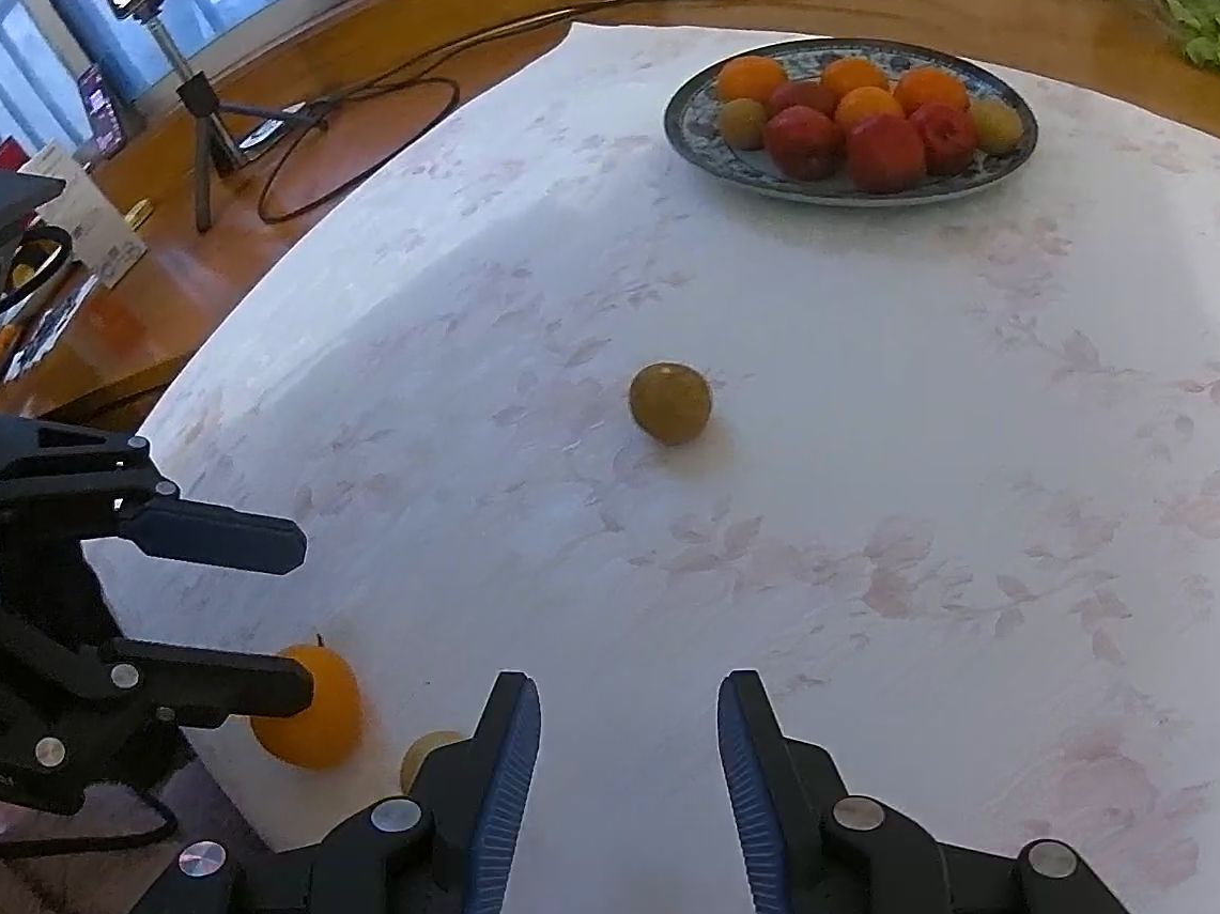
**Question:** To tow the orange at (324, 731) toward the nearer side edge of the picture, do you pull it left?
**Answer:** yes

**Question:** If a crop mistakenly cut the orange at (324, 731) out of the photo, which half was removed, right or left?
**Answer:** left

